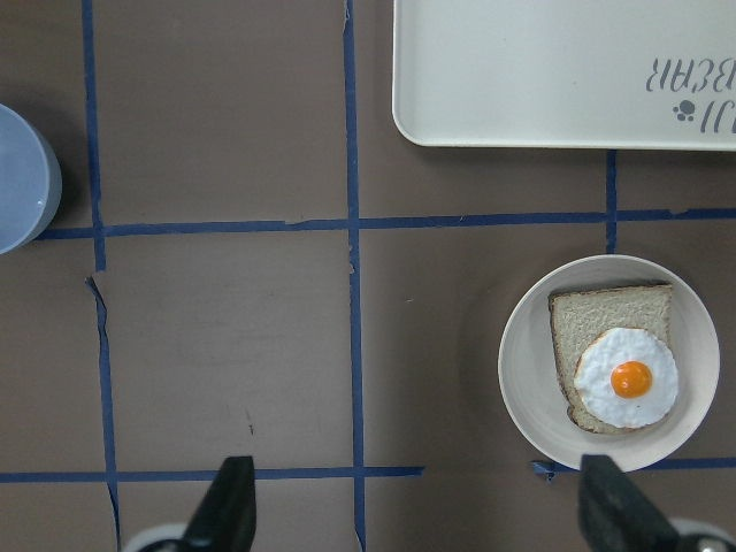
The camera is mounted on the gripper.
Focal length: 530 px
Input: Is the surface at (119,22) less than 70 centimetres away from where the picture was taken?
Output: yes
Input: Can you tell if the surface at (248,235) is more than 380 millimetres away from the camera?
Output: yes
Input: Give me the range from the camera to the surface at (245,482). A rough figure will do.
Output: I'd estimate 14 centimetres.
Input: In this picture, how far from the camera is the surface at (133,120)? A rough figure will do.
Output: Roughly 49 centimetres.
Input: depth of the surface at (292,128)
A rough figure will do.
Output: Close to 49 centimetres.
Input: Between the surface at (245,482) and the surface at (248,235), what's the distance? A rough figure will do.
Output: It comes to 38 centimetres.
